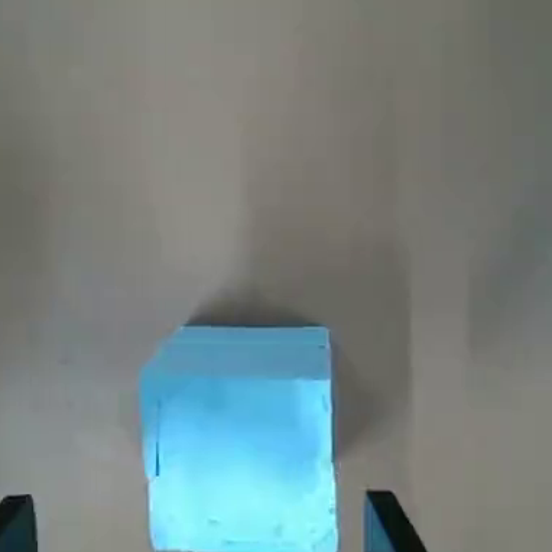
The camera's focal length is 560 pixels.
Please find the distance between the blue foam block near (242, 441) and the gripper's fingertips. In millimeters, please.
Close to 18 mm.
